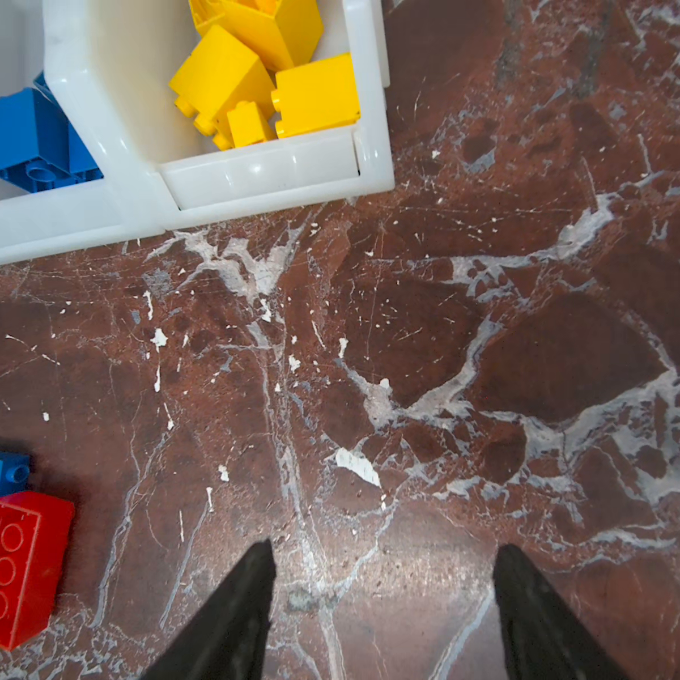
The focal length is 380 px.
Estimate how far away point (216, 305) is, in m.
0.22
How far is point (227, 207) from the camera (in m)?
0.19
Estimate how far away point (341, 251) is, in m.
0.21
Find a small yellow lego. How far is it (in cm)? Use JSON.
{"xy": [220, 76], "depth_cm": 19.2}
